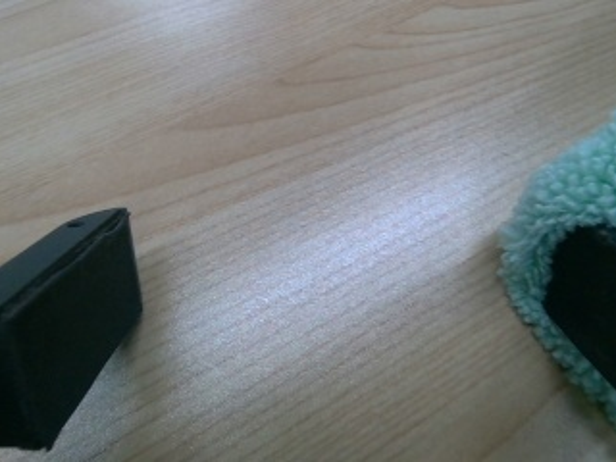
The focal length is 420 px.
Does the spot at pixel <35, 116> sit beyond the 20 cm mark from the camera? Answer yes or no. no
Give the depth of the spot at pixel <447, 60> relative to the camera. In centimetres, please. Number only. 13
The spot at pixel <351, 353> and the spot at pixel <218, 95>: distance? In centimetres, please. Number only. 8
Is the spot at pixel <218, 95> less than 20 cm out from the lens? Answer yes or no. yes
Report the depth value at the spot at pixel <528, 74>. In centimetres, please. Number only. 13
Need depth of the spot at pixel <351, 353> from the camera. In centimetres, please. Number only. 9
